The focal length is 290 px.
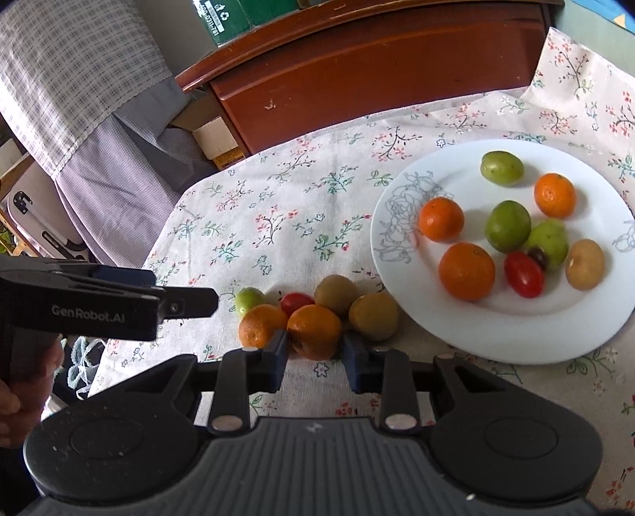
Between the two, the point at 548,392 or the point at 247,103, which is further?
the point at 247,103

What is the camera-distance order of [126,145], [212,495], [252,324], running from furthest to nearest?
[126,145] > [252,324] > [212,495]

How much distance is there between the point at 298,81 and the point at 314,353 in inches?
12.25

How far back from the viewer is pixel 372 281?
19.5 cm

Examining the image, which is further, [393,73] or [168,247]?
[168,247]

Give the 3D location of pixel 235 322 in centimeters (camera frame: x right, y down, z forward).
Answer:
(-6.1, 4.3, 22.3)

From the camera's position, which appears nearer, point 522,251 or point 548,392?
point 548,392

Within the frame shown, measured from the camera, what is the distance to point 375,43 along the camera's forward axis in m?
0.25

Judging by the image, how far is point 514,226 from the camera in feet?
0.47

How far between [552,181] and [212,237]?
0.33 meters

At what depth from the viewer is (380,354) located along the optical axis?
9.9 cm

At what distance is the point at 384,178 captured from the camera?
263 millimetres

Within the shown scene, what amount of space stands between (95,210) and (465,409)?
0.69 m

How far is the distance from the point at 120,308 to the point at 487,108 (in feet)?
1.28

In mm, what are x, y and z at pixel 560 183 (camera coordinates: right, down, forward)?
(167, -57, 141)

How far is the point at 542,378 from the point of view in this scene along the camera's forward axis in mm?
110

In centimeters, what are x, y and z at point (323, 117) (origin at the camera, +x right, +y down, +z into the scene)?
(1.3, -19.0, 34.2)

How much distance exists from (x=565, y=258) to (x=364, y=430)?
0.17m

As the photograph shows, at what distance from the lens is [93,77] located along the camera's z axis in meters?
0.35

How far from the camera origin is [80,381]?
0.51m

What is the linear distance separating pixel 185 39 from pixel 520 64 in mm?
754

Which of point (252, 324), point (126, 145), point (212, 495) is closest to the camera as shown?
point (212, 495)

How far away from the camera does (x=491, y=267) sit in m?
0.14
